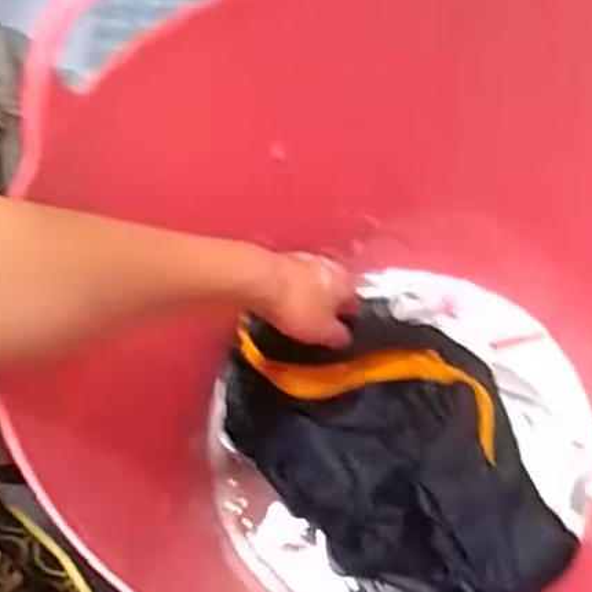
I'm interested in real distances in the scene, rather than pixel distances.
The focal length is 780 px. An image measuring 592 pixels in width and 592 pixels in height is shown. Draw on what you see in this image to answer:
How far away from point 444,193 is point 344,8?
209mm

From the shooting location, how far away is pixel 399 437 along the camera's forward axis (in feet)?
2.090

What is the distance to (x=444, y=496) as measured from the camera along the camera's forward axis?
61.6 cm

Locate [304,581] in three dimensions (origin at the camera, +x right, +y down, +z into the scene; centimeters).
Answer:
(0.8, 25.3, 66.1)

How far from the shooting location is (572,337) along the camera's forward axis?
0.714 meters

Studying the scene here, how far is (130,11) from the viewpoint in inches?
18.15

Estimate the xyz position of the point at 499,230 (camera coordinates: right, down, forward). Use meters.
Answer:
(0.183, -0.056, 0.696)

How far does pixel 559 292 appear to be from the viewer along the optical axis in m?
0.706

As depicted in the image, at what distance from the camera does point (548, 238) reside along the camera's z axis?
68.4 centimetres

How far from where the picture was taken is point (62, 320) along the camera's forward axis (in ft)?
1.302

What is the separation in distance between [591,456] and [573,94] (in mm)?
306

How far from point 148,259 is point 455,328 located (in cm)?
36.4

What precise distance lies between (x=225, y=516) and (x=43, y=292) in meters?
0.356

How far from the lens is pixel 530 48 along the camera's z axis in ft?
1.804

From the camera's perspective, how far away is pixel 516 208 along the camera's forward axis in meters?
0.675

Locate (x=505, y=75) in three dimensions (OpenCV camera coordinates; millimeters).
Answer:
(153, -156, 575)
